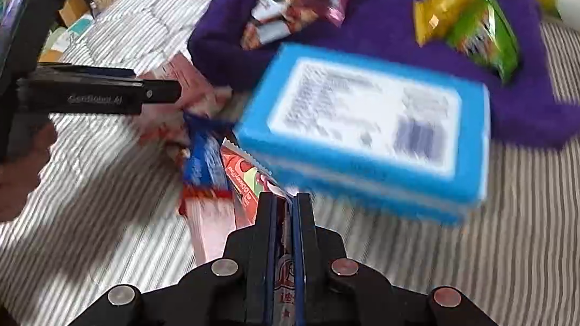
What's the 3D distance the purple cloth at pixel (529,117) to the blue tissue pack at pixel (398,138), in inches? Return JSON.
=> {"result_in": 5.0}
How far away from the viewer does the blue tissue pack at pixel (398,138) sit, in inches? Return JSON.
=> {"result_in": 7.3}
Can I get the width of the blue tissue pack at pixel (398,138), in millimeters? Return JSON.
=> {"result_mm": 96}
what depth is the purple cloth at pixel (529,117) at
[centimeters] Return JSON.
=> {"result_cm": 20.6}
